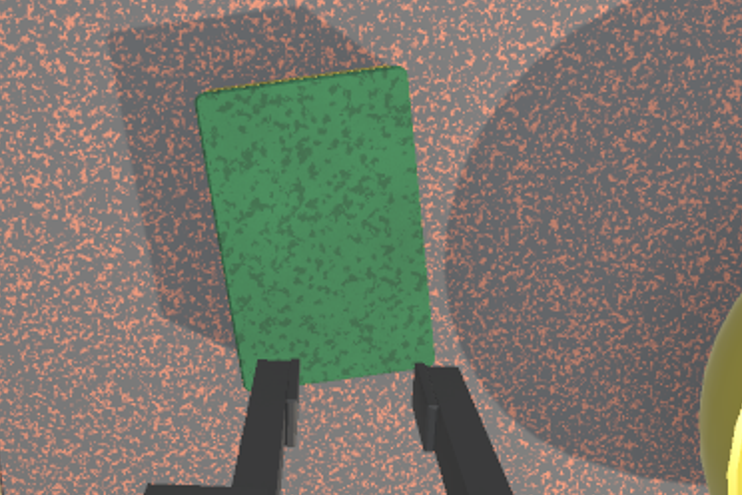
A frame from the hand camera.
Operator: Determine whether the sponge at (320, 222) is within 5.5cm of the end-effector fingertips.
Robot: No
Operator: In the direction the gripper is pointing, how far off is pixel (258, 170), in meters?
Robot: Pixel (258, 170) lies ahead of the gripper tips, along the gripper axis, by 0.089m.
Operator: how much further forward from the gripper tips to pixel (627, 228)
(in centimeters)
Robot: Looking down the gripper's axis, the fingertips are behind pixel (627, 228) by 12.4cm.
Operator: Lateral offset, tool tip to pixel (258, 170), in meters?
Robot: The left/right displacement of pixel (258, 170) relative to the tool tip is 0.029m left.
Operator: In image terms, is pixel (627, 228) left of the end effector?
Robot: No
